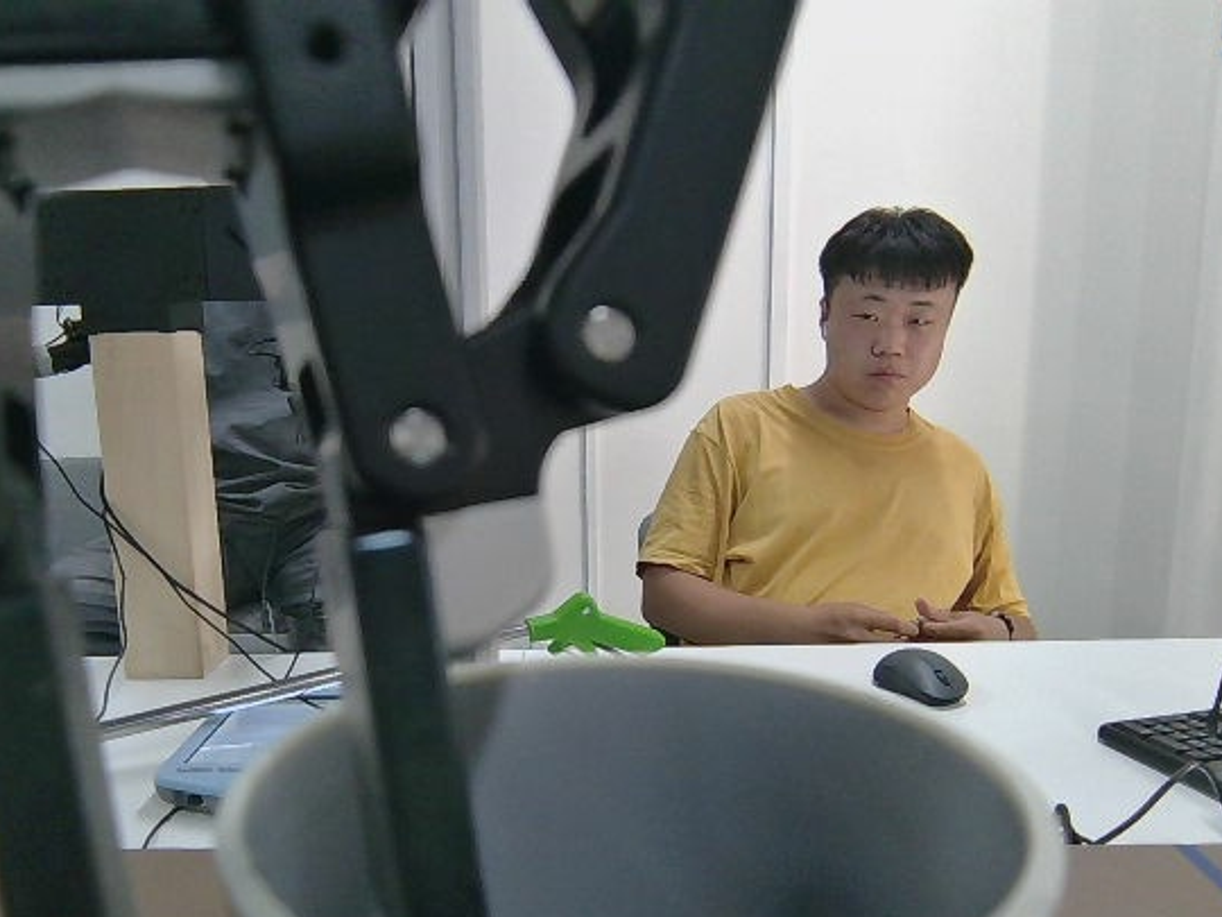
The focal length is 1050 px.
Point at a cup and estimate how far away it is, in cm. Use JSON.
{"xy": [759, 877], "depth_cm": 14.4}
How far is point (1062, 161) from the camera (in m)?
2.313
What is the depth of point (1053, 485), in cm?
245.0
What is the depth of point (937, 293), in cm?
144.6
